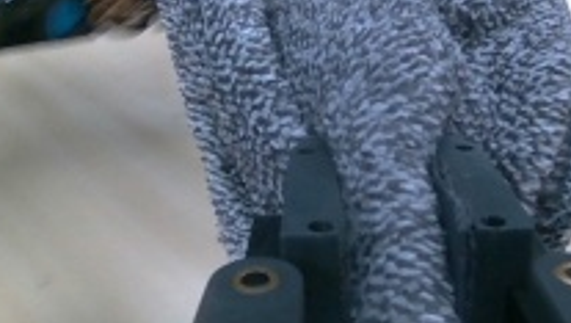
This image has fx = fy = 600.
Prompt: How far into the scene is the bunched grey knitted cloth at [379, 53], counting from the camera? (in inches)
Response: 4.0

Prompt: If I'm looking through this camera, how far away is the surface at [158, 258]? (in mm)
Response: 226

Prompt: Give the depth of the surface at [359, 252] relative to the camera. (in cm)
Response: 8.4

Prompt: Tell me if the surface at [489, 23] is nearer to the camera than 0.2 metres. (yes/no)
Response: yes

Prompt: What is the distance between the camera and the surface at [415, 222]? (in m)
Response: 0.084

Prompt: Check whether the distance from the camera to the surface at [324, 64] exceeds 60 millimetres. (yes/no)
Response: yes

